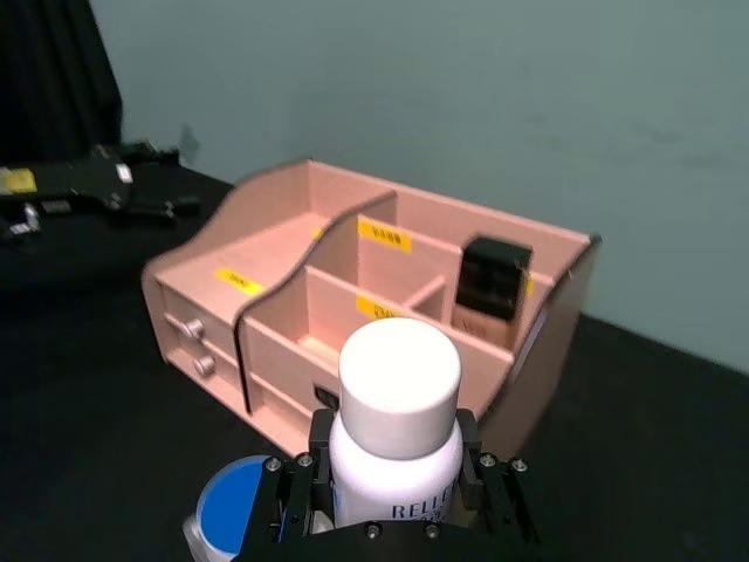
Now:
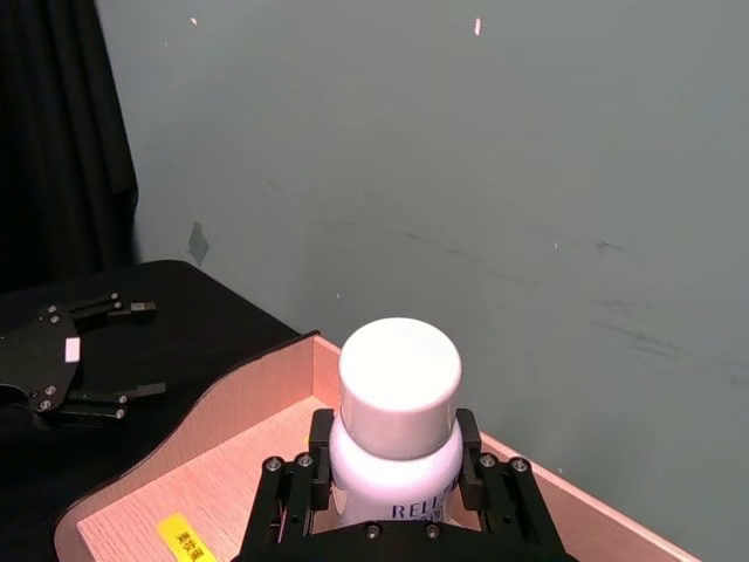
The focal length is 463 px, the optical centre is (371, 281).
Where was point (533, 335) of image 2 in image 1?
[479, 160]
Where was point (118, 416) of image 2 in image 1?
[169, 215]
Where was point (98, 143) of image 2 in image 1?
[79, 56]
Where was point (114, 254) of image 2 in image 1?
hidden
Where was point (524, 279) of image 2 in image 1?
[470, 113]
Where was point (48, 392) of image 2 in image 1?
[115, 199]
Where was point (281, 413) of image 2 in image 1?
[288, 223]
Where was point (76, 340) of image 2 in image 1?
[126, 168]
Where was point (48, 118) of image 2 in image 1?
[27, 31]
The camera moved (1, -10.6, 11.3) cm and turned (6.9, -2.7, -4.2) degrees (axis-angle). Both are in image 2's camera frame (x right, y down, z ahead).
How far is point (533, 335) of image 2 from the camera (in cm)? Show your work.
Match in image 1: (479, 160)
Lens distortion: small
With the camera's turn undone = (479, 160) rotated by (-6.9, 2.7, 4.2) degrees = (506, 226)
Parallax in y = 226 - 335 = -109 px
Pixels from centre = 226 - 281 = -55 px
Depth = (focal length · move down - pixels from centre · move ahead) / parallax = (463 · (-10.6) - (-55) · 11.3) / (-109) = (-4907.8 - (-621.5)) / (-109) = -4286.3 / (-109) = 39.3 cm
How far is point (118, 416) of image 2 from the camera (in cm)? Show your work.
Match in image 1: (169, 215)
Lens distortion: small
With the camera's turn undone = (169, 215) rotated by (-6.9, 2.7, 4.2) degrees = (200, 259)
Parallax in y = 259 - 416 = -157 px
Pixels from centre = 259 - 281 = -22 px
Depth = (focal length · move down - pixels from centre · move ahead) / parallax = (463 · (-10.6) - (-22) · 11.3) / (-157) = (-4907.8 - (-248.6)) / (-157) = -4659.2 / (-157) = 29.7 cm
